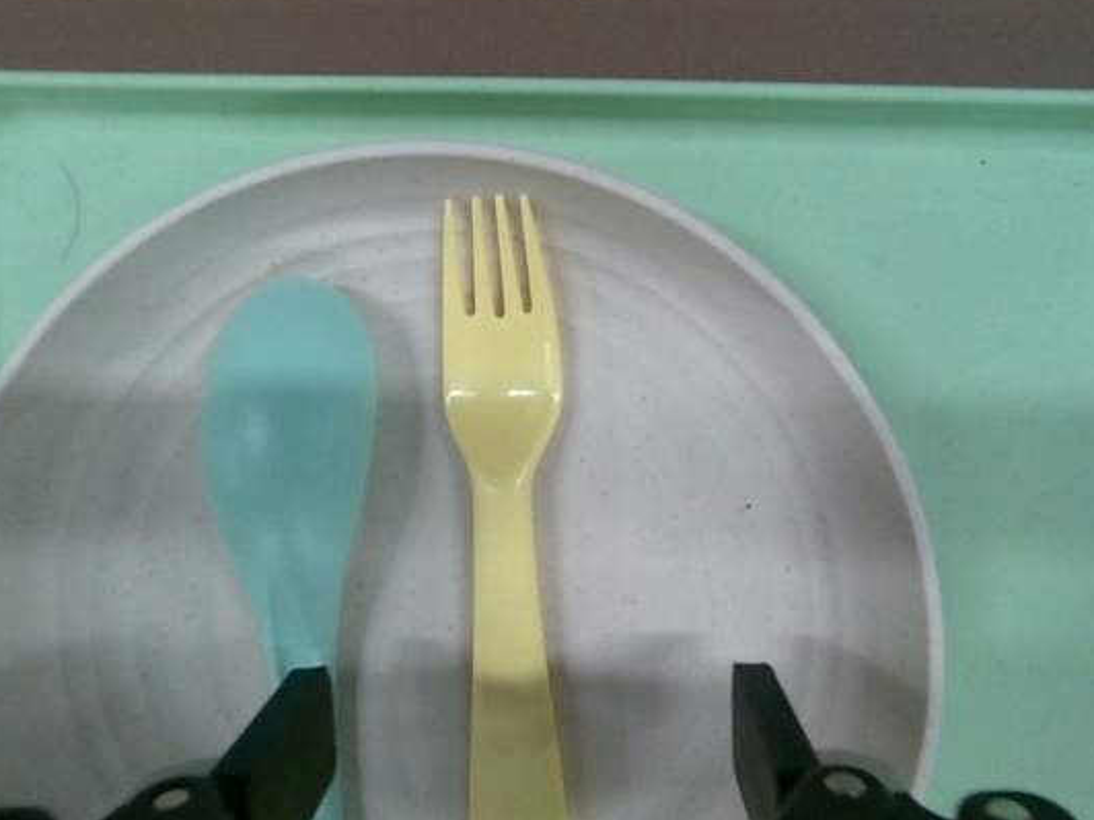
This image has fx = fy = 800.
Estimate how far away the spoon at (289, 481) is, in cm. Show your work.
Real size ≈ 2.9 cm
Opposite edges: (206, 481), (362, 481)
Size in pixels = 362 - 206 = 156 px
Depth = focal length · real size / size in pixels = 800 · 2.9 / 156 = 14.9 cm
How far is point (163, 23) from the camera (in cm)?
17.8
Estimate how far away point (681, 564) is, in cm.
17.0
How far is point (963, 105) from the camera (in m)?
0.17
